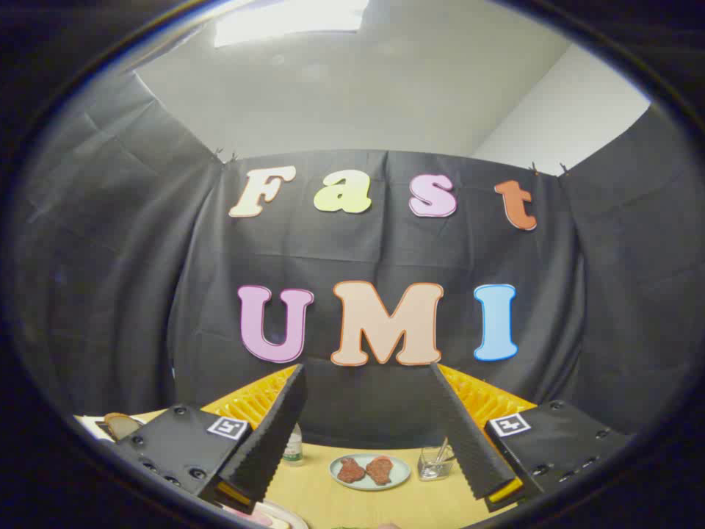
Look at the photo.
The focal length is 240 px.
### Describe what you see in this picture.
A gripper with two black and yellow fingers faces a table with a plate of brown food, a clear glass and a bottle, in front of a black curtain with colourful letters on it.

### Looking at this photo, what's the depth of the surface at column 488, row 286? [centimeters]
~65.0 cm.

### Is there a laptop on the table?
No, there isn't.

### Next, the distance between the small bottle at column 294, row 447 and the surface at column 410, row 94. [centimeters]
~228.9 cm.

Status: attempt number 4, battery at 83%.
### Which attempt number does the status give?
The status gives attempt number 4.

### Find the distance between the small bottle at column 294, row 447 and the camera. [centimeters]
~39.8 cm.

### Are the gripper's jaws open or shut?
The gripper's jaws are open.

